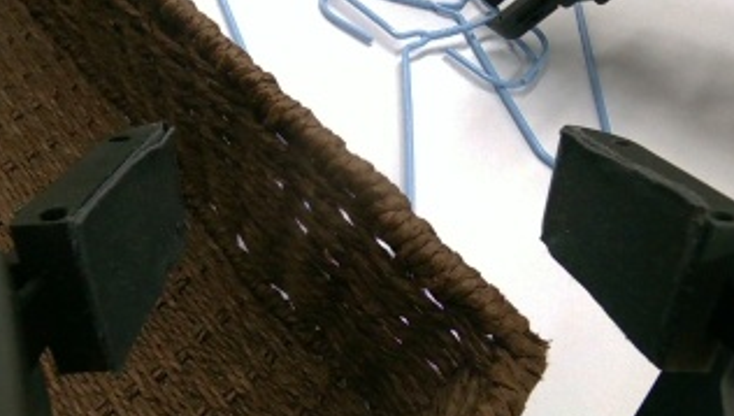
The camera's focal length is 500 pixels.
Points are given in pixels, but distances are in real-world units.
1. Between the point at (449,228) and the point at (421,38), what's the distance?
Approx. 146 millimetres.
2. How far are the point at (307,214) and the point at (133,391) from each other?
Approx. 107 millimetres.
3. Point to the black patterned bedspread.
No black patterned bedspread visible.
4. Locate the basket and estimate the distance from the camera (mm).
(333,212), 138 millimetres
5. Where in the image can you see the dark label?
Dark label not visible.
